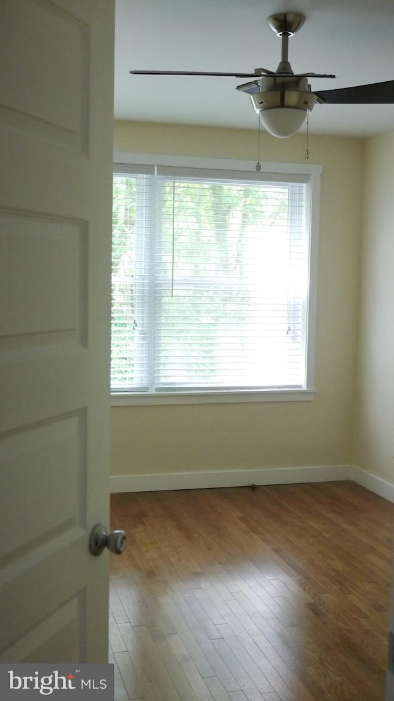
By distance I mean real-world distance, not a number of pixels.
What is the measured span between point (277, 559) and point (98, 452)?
8.91 ft

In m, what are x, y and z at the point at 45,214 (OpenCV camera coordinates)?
(-0.27, -0.24, 1.20)

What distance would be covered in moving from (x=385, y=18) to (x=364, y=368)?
300 cm

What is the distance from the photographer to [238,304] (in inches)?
205

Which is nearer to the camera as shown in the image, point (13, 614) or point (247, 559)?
point (13, 614)

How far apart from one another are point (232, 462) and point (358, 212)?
2.21 metres

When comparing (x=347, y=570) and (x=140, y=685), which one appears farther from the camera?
(x=347, y=570)

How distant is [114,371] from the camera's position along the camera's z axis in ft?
16.6

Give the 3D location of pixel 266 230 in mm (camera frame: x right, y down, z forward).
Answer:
(537, -923, 5234)

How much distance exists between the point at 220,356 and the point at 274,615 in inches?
92.4

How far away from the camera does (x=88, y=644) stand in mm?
1428

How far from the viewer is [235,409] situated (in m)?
5.25

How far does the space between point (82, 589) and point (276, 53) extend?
9.36 ft

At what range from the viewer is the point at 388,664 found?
4.87 ft

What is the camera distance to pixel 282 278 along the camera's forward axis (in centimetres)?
531

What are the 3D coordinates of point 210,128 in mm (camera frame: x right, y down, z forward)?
(98, -1650, 5059)

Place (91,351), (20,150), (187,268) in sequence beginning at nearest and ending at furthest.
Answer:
(20,150)
(91,351)
(187,268)

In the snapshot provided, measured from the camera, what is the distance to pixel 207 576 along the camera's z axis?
362cm

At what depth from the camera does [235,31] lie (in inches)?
121

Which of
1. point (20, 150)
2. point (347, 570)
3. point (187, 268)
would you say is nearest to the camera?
point (20, 150)

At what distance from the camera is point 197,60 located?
3500 mm

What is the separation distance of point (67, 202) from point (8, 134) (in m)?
0.21

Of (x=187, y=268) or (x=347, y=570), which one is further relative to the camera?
(x=187, y=268)
